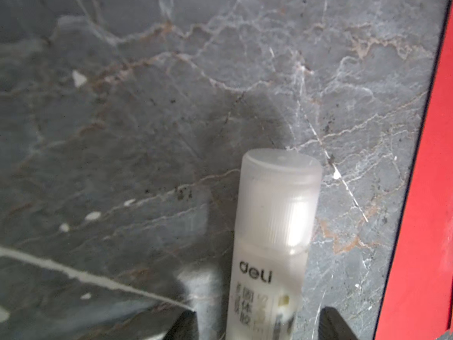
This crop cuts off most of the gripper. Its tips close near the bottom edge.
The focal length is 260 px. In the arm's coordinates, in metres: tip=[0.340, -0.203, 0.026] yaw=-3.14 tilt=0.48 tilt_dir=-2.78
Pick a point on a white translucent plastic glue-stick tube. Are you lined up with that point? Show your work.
White translucent plastic glue-stick tube: at (269, 280)
Going straight down, the gripper lands at: (256, 328)
Error right in the picture ≈ 0.001 m
Error up in the picture ≈ 0.025 m
Picture right, in the arm's axes = (cos(yaw), sin(yaw)) = (cos(-3.14), sin(-3.14)) = (-1.000, -0.002)
Picture up, in the arm's axes = (-sin(yaw), cos(yaw)) = (0.002, -1.000)
Move = error right × picture right + error up × picture up = 0.001 × (-1.000, -0.002) + 0.025 × (0.002, -1.000) = (-0.001, -0.025) m
New position = tip + move = (0.340, -0.203) + (-0.001, -0.025) = (0.339, -0.228) m
Length of the move = √((-0.001)² + (-0.025)²) = 0.025 m
Lined up (within 0.02 m)? 0.025 ≥ 0.02, so no
